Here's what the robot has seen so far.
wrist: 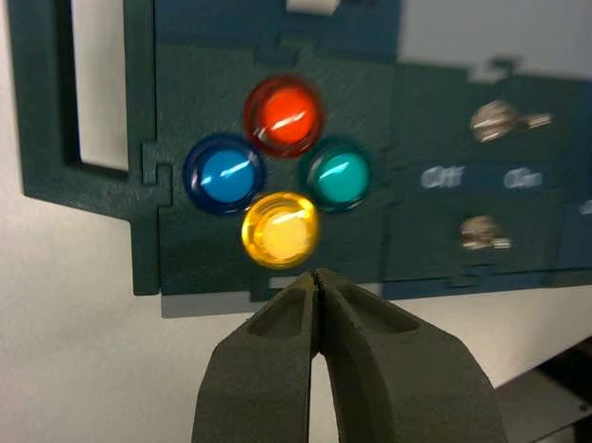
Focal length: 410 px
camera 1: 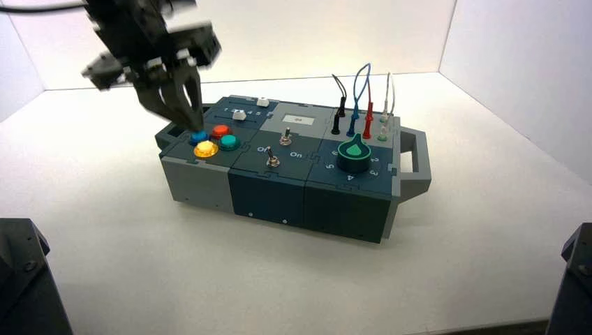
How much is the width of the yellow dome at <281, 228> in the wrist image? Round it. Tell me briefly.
That'd be about 3 cm.

